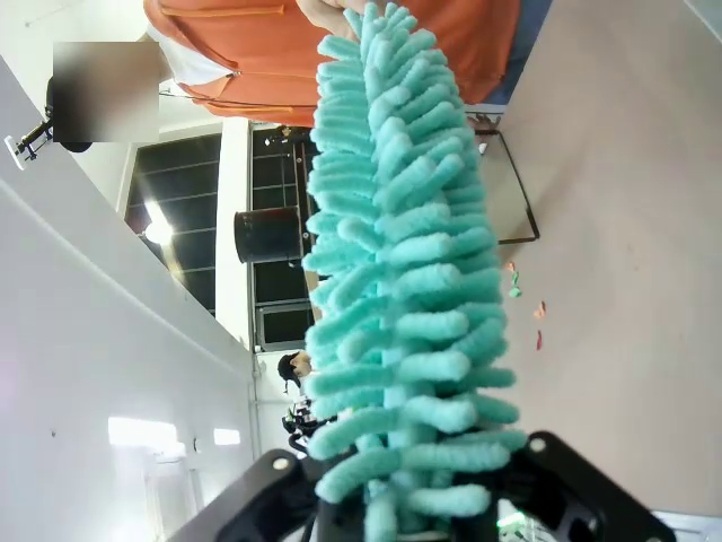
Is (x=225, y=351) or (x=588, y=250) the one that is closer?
(x=588, y=250)

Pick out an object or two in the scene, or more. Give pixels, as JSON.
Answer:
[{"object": "soft teal duster", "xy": [401, 283]}]

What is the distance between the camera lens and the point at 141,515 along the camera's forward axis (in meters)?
2.13

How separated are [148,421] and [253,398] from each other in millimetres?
2929

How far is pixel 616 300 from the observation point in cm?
39.4

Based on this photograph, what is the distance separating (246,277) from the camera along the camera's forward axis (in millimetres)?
5608

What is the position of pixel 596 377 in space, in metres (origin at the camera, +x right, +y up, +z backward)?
(0.292, -0.123, -0.439)

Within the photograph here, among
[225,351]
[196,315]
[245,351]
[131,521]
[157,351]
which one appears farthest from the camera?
[245,351]

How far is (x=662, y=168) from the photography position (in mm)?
297

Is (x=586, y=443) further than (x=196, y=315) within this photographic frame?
No

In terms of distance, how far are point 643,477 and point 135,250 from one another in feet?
10.38

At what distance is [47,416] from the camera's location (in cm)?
154.1

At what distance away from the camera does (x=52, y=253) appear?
1.78 metres

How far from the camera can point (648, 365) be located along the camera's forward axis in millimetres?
343

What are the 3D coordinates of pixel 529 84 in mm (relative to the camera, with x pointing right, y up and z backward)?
(240, 278, -502)

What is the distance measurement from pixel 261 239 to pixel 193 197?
590.0 cm

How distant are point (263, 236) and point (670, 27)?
1.872 feet

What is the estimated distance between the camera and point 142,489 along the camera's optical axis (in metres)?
2.26
